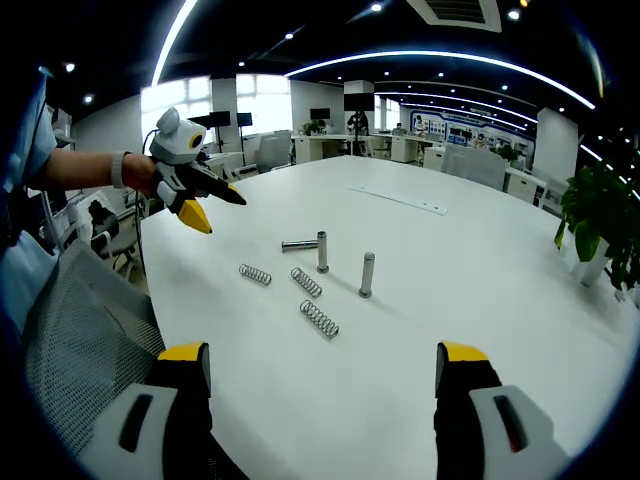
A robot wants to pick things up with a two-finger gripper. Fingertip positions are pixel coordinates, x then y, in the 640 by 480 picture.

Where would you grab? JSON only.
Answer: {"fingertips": [[356, 285], [378, 268]]}

